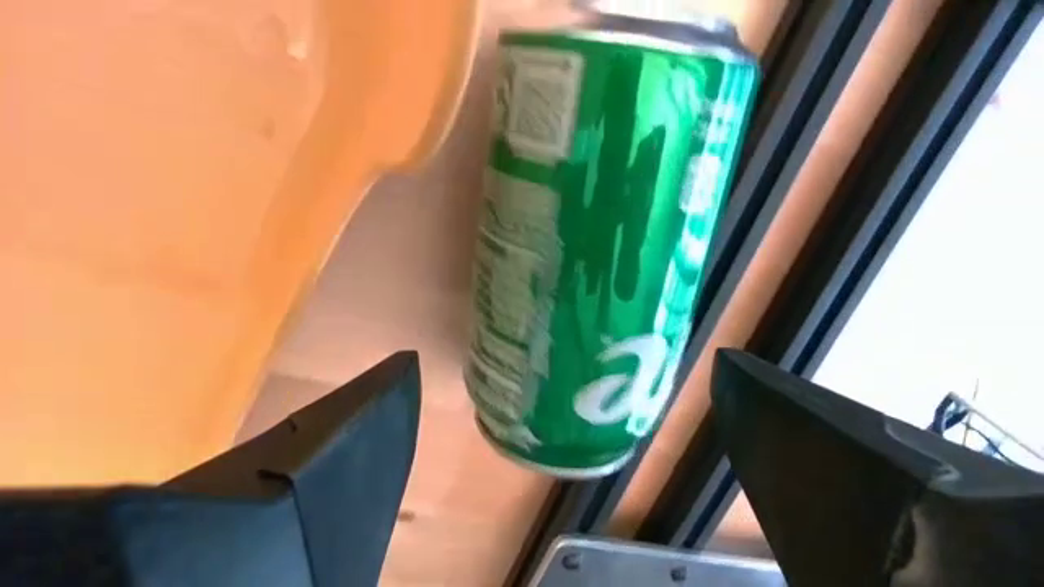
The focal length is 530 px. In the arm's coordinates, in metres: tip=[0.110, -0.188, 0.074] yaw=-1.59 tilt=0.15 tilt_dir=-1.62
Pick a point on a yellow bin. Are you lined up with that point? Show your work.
Yellow bin: pixel (198, 180)
Going straight down, the gripper lands at: (555, 348)
Gap right in the picture ≈ -0.094 m
Gap up in the picture ≈ 0.031 m
Picture right, in the arm's axes = (cos(yaw), sin(yaw)) = (cos(-1.59), sin(-1.59)) = (-0.019, -1.000)
Picture up, in the arm's axes = (-sin(yaw), cos(yaw)) = (1.000, -0.019)
Move = gap right × picture right + gap up × picture up = -0.094 × (-0.019, -1.000) + 0.031 × (1.000, -0.019) = (0.033, 0.093) m
New position = tip + move = (0.110, -0.188) + (0.033, 0.093) = (0.143, -0.095) m
Distance to move = √(0.033² + 0.093²) = 0.099 m
Lined up (within 0.02 m)? 0.099 ≥ 0.02, so no
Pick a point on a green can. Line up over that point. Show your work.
Green can: pixel (602, 245)
Going straight down, the gripper lands at: (555, 348)
Gap right in the picture ≈ 0.010 m
Gap up in the picture ≈ 0.025 m
Picture right, in the arm's axes = (cos(yaw), sin(yaw)) = (cos(-1.59), sin(-1.59)) = (-0.019, -1.000)
Picture up, in the arm's axes = (-sin(yaw), cos(yaw)) = (1.000, -0.019)
Move = gap right × picture right + gap up × picture up = 0.010 × (-0.019, -1.000) + 0.025 × (1.000, -0.019) = (0.025, -0.010) m
New position = tip + move = (0.110, -0.188) + (0.025, -0.010) = (0.135, -0.198) m
Distance to move = √(0.025² + (-0.010)²) = 0.027 m
Lined up already (within 0.02 m)? 0.027 ≥ 0.02, so no
